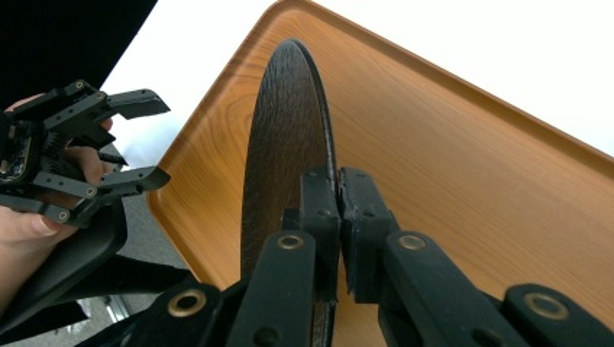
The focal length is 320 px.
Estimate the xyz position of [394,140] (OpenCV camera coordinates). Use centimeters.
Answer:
(6.9, -2.6, 24.3)

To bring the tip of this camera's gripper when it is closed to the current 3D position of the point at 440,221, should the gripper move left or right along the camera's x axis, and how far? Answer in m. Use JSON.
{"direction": "right", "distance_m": 0.085}

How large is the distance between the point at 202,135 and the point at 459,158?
247 mm

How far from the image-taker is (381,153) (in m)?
0.24

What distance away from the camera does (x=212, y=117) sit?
1.085 feet

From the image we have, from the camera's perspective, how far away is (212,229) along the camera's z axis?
0.999ft

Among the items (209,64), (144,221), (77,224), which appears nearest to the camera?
(77,224)

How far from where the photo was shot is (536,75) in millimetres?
212

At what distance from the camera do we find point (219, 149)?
318 millimetres

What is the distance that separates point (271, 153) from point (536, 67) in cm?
19.0

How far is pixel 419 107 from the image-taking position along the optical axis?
0.784ft

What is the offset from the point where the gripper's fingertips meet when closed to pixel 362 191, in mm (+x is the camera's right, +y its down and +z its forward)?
(8, -3, -18)

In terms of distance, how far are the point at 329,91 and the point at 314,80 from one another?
0.473 ft

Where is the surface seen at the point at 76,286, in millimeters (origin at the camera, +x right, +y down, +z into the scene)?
(-297, 146, 403)

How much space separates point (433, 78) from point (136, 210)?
1.36 meters

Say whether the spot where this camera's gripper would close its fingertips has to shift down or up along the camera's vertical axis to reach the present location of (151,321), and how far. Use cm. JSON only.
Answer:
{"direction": "down", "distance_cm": 1.7}

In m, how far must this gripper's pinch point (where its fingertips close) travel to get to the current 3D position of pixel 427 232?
0.14

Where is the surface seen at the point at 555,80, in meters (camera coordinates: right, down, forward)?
(0.166, -0.062, 0.207)

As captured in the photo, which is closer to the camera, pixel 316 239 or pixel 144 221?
pixel 316 239

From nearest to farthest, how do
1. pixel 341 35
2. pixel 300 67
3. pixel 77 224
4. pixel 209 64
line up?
pixel 300 67 → pixel 77 224 → pixel 341 35 → pixel 209 64

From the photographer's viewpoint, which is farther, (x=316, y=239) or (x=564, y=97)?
(x=564, y=97)

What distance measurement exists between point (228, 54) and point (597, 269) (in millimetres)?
352

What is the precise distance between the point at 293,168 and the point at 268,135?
4.6 centimetres

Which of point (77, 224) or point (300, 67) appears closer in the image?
point (300, 67)

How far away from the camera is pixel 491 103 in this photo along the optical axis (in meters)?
0.21

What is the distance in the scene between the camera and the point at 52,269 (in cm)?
33.9

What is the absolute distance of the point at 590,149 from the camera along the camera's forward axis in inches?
7.17
